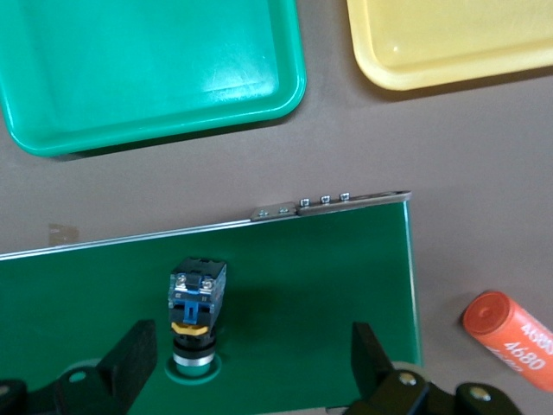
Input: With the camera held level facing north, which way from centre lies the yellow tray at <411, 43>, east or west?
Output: East
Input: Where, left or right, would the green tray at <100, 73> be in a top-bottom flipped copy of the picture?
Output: Left
